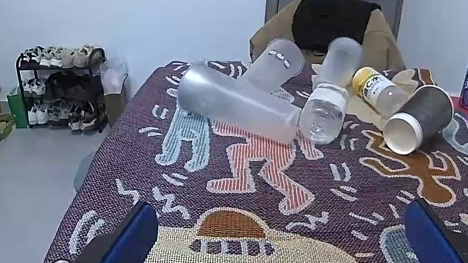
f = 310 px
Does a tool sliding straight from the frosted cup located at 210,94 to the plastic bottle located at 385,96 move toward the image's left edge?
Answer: no
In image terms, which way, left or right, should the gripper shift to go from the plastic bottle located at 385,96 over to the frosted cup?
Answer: left
